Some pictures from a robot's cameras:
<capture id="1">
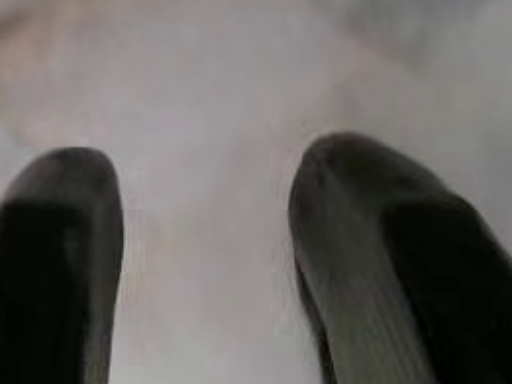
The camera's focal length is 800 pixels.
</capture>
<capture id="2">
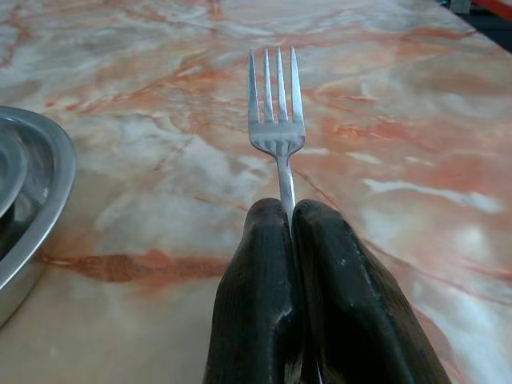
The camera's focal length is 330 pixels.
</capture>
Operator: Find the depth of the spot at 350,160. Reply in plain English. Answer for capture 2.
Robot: Approximately 19.8 cm.
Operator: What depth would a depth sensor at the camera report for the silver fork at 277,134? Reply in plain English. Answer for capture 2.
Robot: Approximately 13.1 cm.
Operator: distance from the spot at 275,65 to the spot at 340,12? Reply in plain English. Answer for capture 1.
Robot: Roughly 6.9 cm.
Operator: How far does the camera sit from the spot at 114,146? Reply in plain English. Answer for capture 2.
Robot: Its depth is about 21.2 cm.
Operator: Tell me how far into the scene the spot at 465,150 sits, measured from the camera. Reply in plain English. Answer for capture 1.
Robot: The depth is 64.9 cm.
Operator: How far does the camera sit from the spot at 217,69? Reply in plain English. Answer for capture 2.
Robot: 30.4 cm or so.
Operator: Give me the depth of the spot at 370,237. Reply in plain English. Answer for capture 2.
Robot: Around 15.3 cm.
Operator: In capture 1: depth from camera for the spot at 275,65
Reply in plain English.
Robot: It's about 66.1 cm away.
